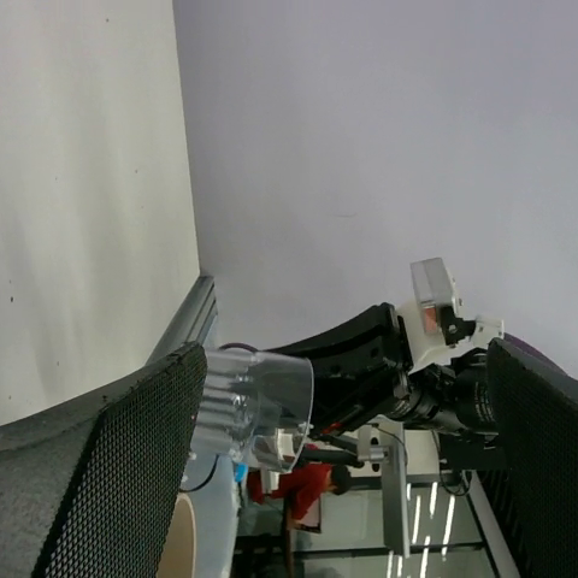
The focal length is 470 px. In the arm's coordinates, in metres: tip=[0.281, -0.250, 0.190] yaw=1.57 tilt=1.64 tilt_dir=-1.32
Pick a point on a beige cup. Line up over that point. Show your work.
Beige cup: pixel (177, 560)
Going straight down, the gripper lands: left of the image
Error right in the image ≈ -0.027 m, ignoring height (the point only appears right of the landing spot because of the viewpoint)
Error up in the image ≈ 0.190 m
Image right, in the arm's axes = (cos(yaw), sin(yaw)) = (cos(1.57), sin(1.57)) = (0.001, 1.000)
Image up, in the arm's axes = (-sin(yaw), cos(yaw)) = (-1.000, 0.001)
Move = error right × image right + error up × image up = -0.027 × (0.001, 1.000) + 0.190 × (-1.000, 0.001) = (-0.190, -0.027) m
New position = tip + move = (0.281, -0.250) + (-0.190, -0.027) = (0.091, -0.277) m
Length of the move = √((-0.190)² + (-0.027)²) = 0.192 m
Lined up to begin with (within 0.02 m)? 0.192 ≥ 0.02, so no
